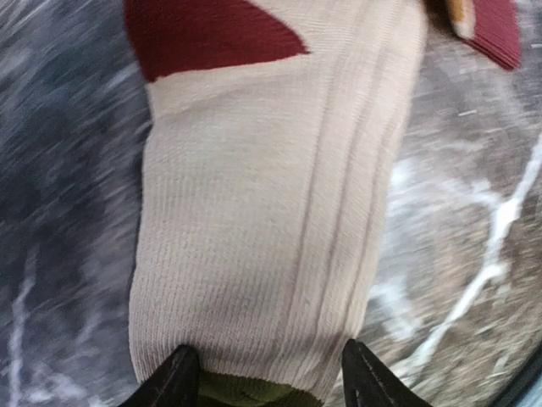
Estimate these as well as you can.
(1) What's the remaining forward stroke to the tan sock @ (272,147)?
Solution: 0.021 metres.
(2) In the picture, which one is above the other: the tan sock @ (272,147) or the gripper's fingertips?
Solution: The tan sock @ (272,147).
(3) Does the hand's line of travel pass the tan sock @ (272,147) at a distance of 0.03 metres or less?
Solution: No.
